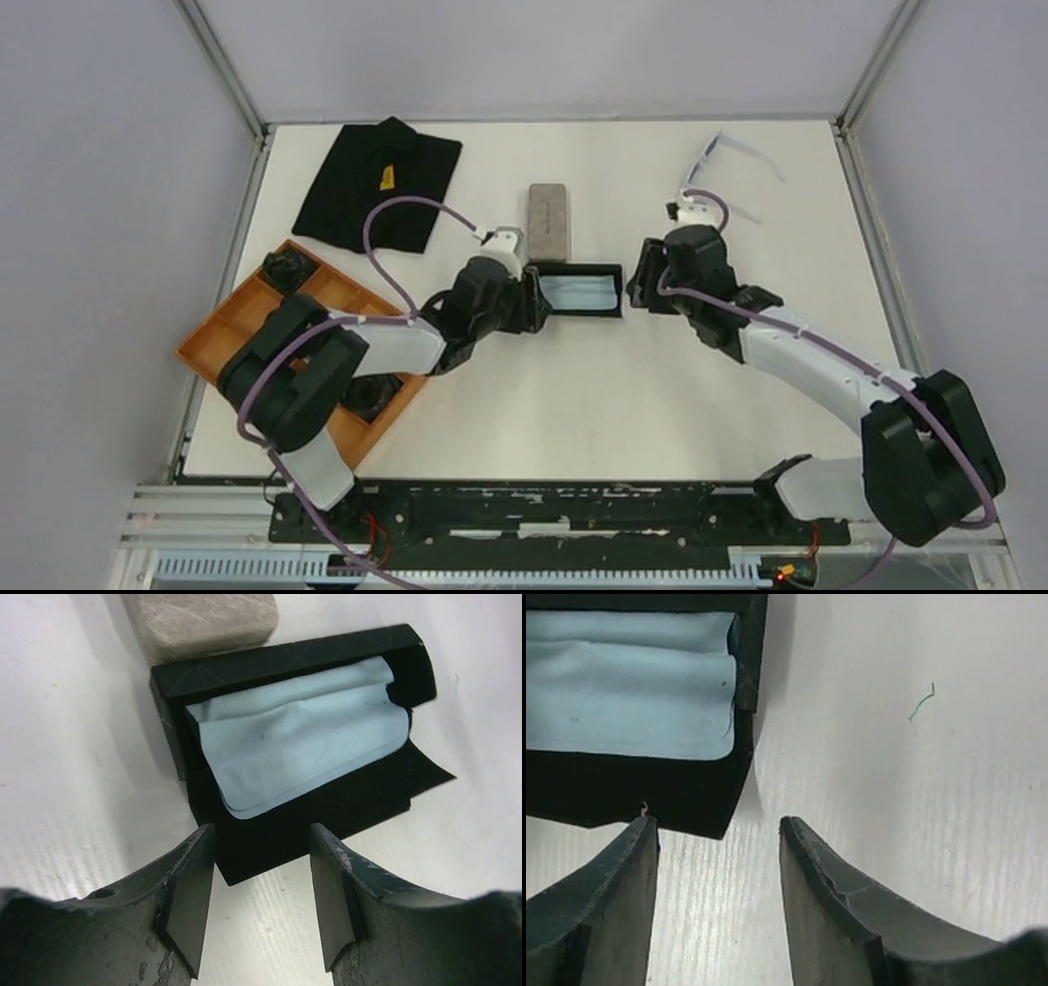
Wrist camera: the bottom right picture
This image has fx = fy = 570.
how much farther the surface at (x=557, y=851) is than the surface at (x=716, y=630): 0.041 meters
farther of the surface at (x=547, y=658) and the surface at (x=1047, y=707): the surface at (x=547, y=658)
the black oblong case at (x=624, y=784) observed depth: 0.236 meters
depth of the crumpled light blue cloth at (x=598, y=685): 0.248 meters
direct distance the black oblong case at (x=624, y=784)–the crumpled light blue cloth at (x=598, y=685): 0.049 meters
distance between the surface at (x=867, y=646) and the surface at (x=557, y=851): 0.172 meters
